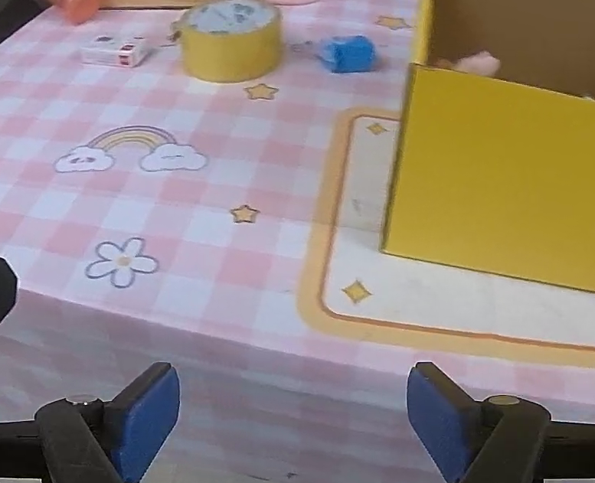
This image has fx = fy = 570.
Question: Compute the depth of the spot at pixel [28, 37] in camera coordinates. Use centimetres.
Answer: around 49.8 cm

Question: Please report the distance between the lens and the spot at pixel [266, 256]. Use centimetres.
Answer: around 30.3 cm

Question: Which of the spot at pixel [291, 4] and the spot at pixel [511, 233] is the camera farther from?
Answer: the spot at pixel [291, 4]

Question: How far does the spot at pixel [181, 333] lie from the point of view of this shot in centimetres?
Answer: around 26.8 cm

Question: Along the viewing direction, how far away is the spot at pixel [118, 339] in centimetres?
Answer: around 28.1 cm

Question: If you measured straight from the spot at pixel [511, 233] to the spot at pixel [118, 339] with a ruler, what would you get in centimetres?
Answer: around 20.5 cm

